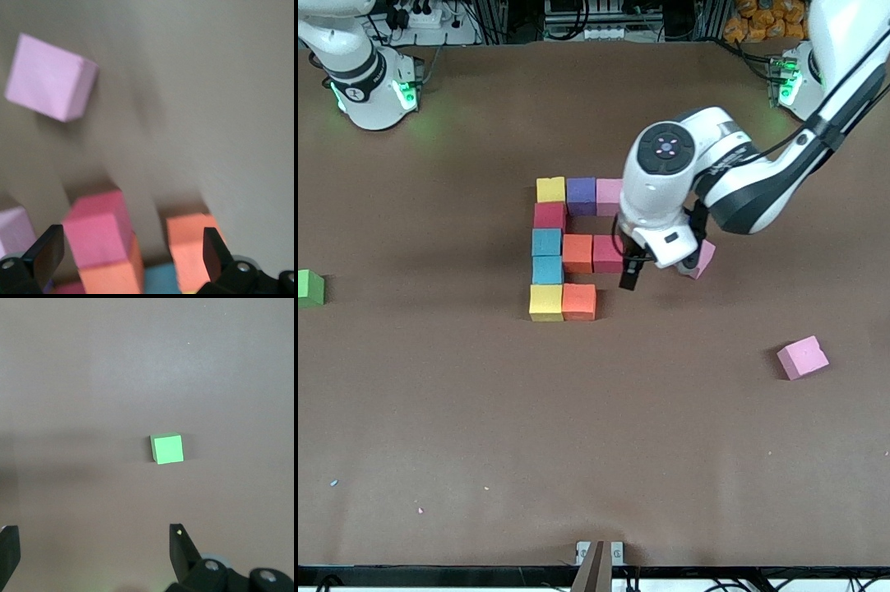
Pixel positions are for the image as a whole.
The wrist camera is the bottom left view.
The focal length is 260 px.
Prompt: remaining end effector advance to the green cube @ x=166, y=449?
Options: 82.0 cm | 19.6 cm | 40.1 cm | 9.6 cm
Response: 40.1 cm

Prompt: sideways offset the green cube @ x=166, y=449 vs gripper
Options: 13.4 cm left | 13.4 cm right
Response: 13.4 cm right

